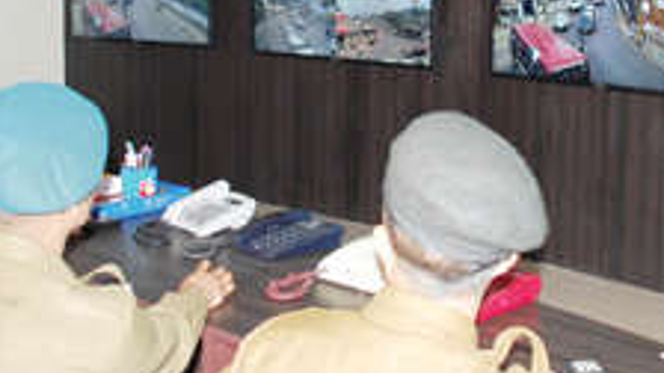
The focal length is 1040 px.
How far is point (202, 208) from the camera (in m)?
2.879
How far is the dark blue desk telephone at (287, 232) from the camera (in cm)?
270.3
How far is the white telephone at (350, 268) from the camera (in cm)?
241.9
